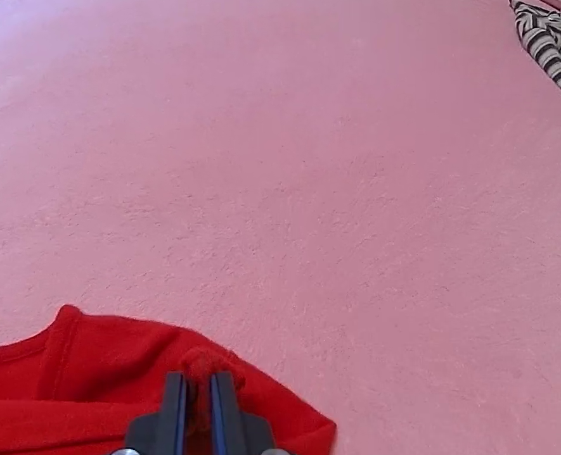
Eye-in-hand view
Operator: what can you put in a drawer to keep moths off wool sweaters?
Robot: cedar blocks or lavender sachets
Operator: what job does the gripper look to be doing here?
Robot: It seems to be handling or folding a piece of red cloth.
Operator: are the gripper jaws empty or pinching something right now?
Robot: pinching something
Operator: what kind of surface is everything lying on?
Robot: A plain pink surface that looks like a fabric cover, maybe on a bed.
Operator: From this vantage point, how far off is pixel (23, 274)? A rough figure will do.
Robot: The camera is 195mm from pixel (23, 274).
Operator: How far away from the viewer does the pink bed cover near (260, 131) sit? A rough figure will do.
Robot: 263mm.
